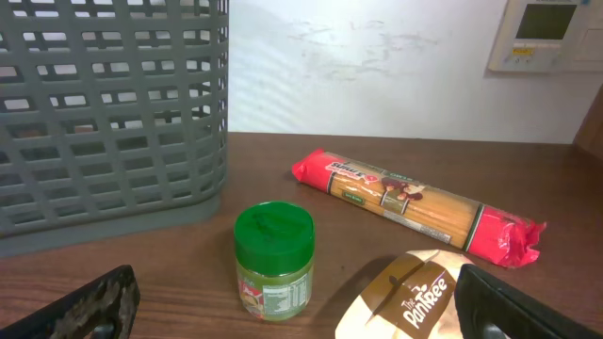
Between the surface at x=526, y=270 and the green-lidded jar seen at x=274, y=261, the object deeper in the scene is the surface at x=526, y=270.
Given the surface at x=519, y=165 and the surface at x=60, y=34, the farther one from the lens is the surface at x=519, y=165.
When the surface at x=508, y=306 and the beige paper bag seen at x=410, y=297 are compared by camera distance, the farther is the beige paper bag seen at x=410, y=297.
Measured from the camera, the surface at x=164, y=77 is 26.5cm away.
Looking through the camera, the surface at x=297, y=235 is about 23.9cm away.
The surface at x=442, y=308 lies at roughly 23.8cm from the camera.
In the real scene, the beige paper bag seen at x=410, y=297 and the surface at x=297, y=235 are separated by 10.5cm, point to point.
